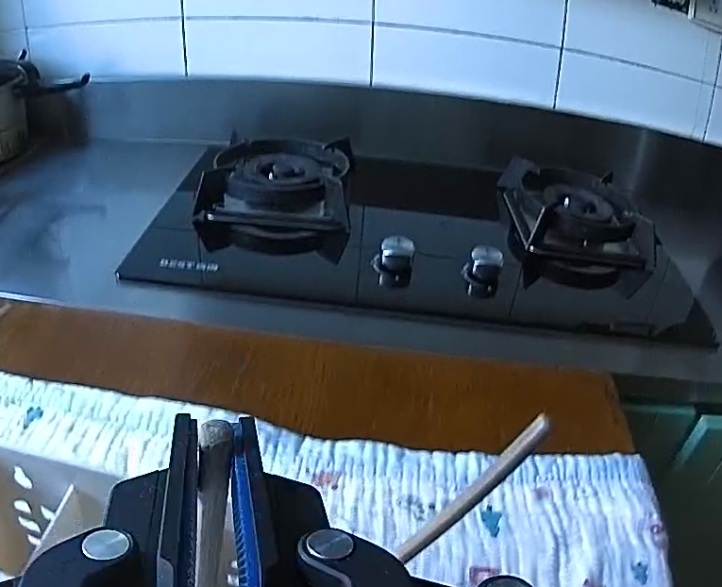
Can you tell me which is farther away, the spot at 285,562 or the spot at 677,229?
the spot at 677,229

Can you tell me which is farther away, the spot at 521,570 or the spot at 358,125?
the spot at 358,125

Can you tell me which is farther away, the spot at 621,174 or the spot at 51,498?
the spot at 621,174

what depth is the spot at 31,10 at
approx. 87.4 centimetres

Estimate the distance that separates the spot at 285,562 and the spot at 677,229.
approx. 98.5 centimetres

